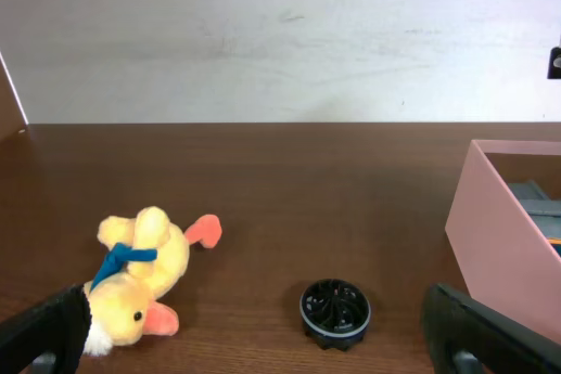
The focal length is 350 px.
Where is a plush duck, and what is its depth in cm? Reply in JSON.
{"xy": [145, 242], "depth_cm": 27.1}
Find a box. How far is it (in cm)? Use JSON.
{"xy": [520, 278], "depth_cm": 22.0}
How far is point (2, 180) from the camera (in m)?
0.506
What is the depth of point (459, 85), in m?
0.553
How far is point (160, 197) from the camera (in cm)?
44.5
